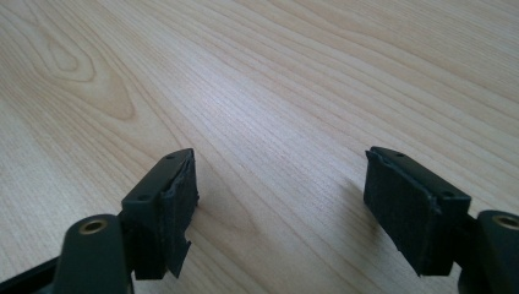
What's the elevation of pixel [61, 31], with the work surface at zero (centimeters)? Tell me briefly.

Its height is 0 centimeters.

